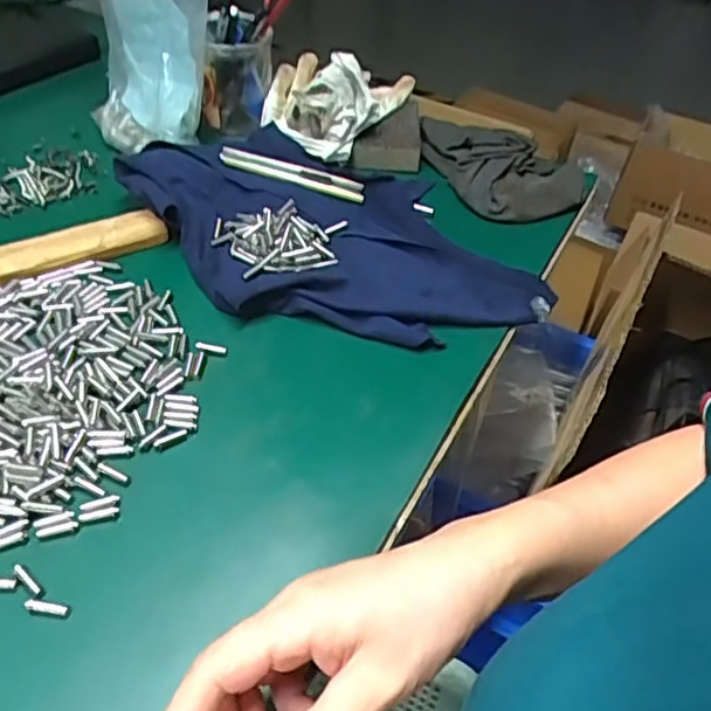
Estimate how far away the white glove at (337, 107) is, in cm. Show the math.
Opposite edges: (278, 67), (392, 112)
Real span ~ 12.3 cm
Span in pixels = sqrt((392 - 278)**2 + (112 - 67)**2) = 123 px
Focal length ~ 680 px
Depth = focal length * real span / span in pixels = 680 * 12.3 / 123 = 68.0 cm
